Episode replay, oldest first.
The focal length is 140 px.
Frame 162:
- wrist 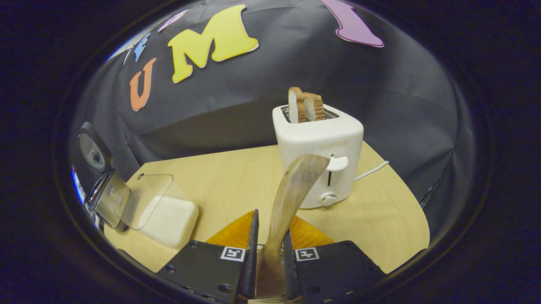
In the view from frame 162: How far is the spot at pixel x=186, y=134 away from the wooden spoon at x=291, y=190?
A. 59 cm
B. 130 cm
A. 59 cm
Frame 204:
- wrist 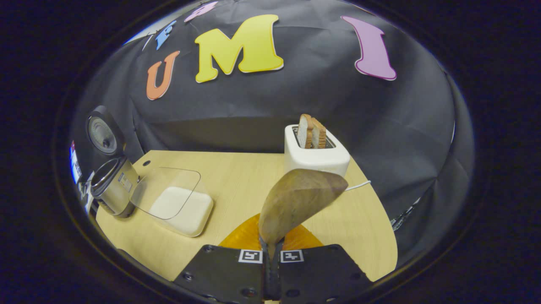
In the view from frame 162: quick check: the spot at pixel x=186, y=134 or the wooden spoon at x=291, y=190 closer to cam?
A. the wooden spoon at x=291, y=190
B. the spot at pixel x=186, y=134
A. the wooden spoon at x=291, y=190
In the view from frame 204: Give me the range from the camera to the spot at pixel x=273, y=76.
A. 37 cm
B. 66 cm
A. 37 cm
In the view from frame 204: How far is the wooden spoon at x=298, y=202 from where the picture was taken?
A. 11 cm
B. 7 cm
B. 7 cm
